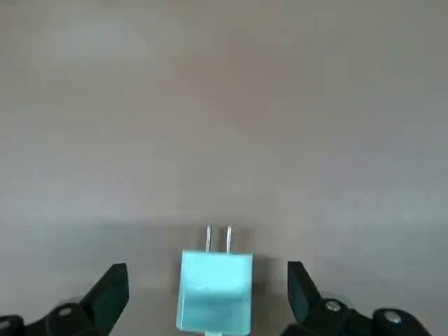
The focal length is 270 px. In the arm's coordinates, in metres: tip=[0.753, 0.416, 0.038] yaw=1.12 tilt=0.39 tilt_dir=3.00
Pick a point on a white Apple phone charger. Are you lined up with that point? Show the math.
White Apple phone charger: pixel (215, 288)
Going straight down, the gripper lands at: (210, 263)
Gap right in the picture ≈ 0.003 m
Gap up in the picture ≈ -0.014 m
Picture right, in the arm's axes = (cos(yaw), sin(yaw)) = (cos(1.12), sin(1.12)) = (0.436, 0.900)
Picture up, in the arm's axes = (-sin(yaw), cos(yaw)) = (-0.900, 0.436)
Move = gap right × picture right + gap up × picture up = 0.003 × (0.436, 0.900) + (-0.014) × (-0.900, 0.436) = (0.014, -0.003) m
Target = tip + move = (0.753, 0.416) + (0.014, -0.003) = (0.767, 0.413) m
Length of the move = √(0.014² + (-0.003)²) = 0.014 m
Lined up (within 0.02 m)? 0.014 < 0.02, so yes
